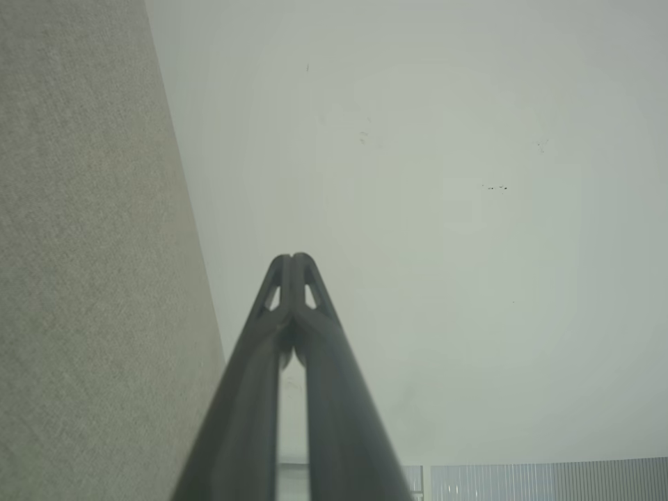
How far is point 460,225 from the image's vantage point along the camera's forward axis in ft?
2.310

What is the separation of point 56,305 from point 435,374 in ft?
2.857

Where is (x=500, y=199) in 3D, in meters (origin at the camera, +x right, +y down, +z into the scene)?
(0.318, -0.100, 0.674)

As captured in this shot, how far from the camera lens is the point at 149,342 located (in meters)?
0.280

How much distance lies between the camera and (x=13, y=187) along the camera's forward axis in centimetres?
14.5

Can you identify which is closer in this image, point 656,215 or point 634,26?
point 634,26

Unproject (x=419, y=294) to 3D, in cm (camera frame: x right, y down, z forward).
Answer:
(19.4, 10.0, 80.8)

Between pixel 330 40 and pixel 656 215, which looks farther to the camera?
pixel 656 215

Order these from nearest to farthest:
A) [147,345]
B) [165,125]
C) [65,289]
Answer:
[65,289] < [147,345] < [165,125]

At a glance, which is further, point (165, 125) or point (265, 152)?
point (265, 152)

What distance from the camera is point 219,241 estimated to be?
2.188 feet

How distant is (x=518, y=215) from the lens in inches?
26.95

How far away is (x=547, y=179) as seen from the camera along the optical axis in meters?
0.646

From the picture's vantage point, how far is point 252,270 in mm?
716

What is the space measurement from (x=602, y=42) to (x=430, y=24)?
26.9 centimetres

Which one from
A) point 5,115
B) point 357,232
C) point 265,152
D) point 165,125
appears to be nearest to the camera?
point 5,115

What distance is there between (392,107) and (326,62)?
0.417ft

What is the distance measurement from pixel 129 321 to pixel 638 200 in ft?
2.732

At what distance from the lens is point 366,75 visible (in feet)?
1.716

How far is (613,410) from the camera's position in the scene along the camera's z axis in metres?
0.947

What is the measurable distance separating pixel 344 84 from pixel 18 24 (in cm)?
44.4

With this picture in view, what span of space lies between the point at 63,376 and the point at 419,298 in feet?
2.384

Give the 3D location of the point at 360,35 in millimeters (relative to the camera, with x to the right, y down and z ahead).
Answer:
(39, -316, 490)
